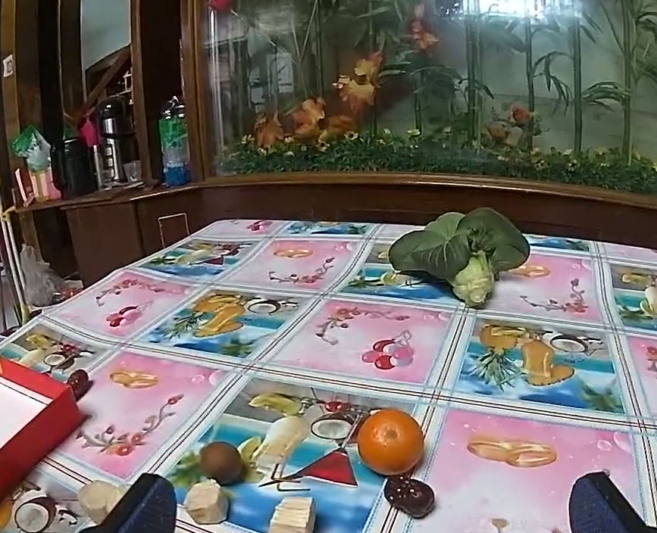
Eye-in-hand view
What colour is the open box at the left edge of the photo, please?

Red, with a white inside

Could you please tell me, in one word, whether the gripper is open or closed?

Open

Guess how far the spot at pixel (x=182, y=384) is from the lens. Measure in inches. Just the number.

13.3

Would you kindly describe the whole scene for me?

A table covered with a colourful patterned cloth holds a leafy green vegetable, an orange fruit, a small round brown item, some dark red wrinkled items, a few pale blocks and part of a red box. Behind it is a wood-framed panel showing bamboo, plants and orange fish, with flasks and bottles on a ledge to the left. Two dark gripper fingertips are visible at the bottom of the view.

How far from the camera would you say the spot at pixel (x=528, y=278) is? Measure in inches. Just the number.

19.0

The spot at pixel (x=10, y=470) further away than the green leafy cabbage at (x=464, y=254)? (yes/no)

no

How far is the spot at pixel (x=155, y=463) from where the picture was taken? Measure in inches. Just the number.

10.1

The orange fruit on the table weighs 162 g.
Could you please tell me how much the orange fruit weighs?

The orange fruit weighs 162 g.

